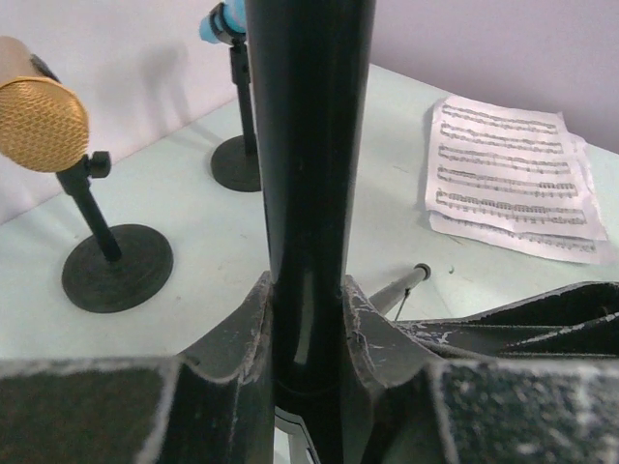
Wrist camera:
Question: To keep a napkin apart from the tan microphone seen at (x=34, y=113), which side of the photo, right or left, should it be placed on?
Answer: right

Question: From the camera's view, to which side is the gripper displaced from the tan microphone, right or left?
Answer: right

